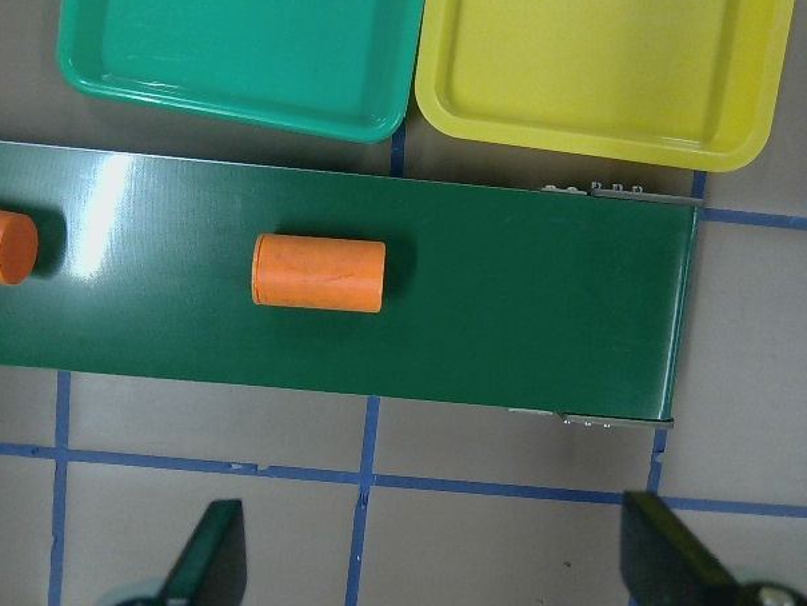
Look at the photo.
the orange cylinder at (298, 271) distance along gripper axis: 9.2 inches
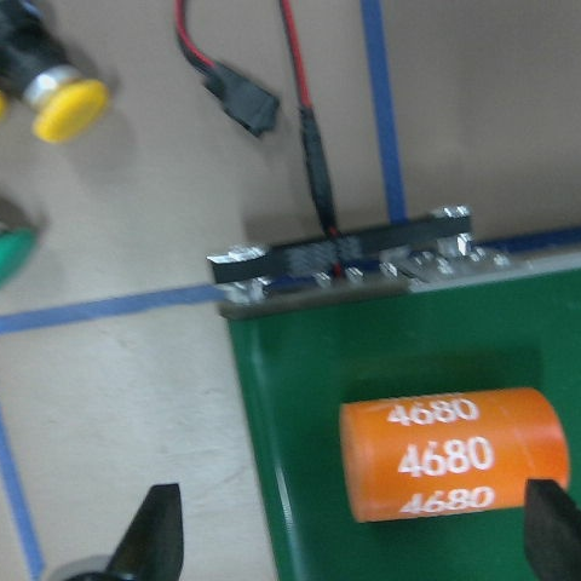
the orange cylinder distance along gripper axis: 2.1 inches
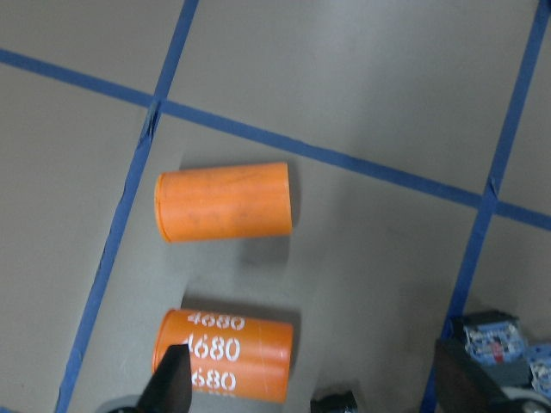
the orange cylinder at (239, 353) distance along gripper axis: 3.1 inches
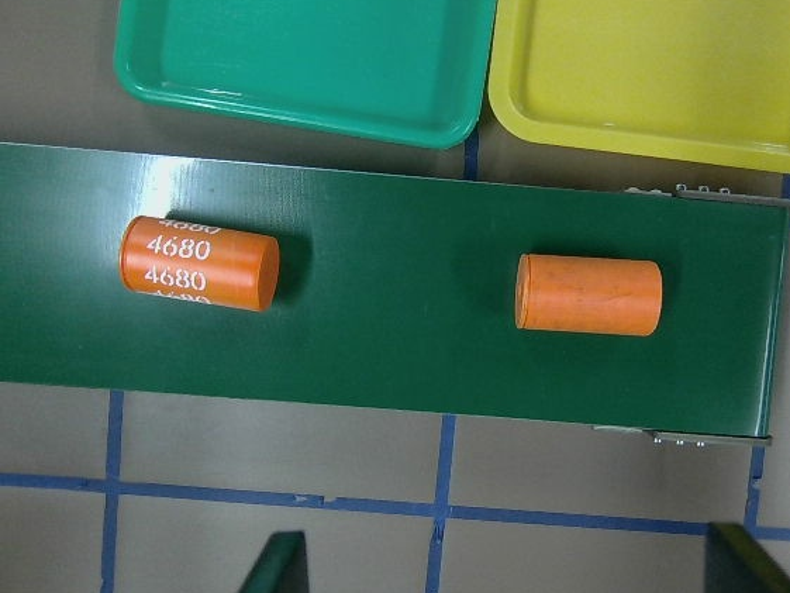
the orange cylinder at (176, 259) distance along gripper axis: 9.2 inches
